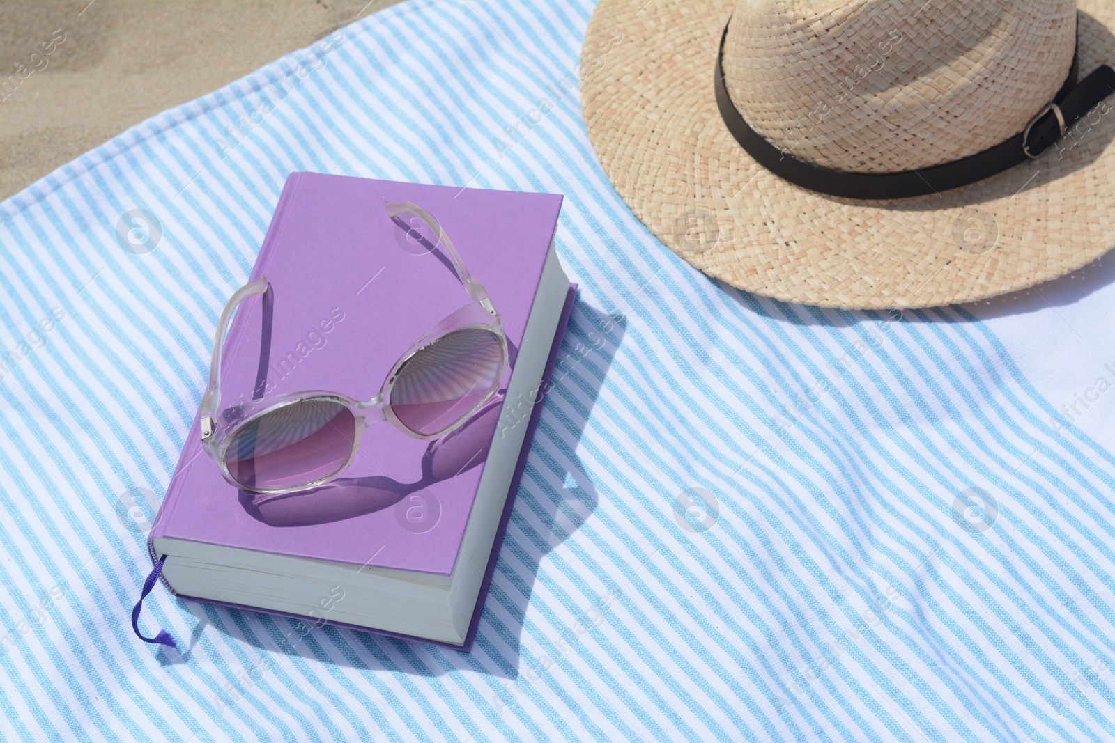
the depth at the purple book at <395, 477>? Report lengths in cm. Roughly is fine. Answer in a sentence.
The purple book at <395, 477> appears at a camera distance of 59 cm.
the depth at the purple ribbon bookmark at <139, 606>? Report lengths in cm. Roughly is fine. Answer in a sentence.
The purple ribbon bookmark at <139, 606> appears at a camera distance of 61 cm.
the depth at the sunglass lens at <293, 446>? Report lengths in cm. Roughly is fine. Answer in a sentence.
The sunglass lens at <293, 446> appears at a camera distance of 58 cm.
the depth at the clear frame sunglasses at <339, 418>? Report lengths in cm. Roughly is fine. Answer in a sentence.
The clear frame sunglasses at <339, 418> appears at a camera distance of 58 cm.
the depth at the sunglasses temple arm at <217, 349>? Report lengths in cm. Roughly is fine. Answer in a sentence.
The sunglasses temple arm at <217, 349> appears at a camera distance of 60 cm.
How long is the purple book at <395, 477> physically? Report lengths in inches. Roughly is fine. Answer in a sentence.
The length of the purple book at <395, 477> is about 8 in.
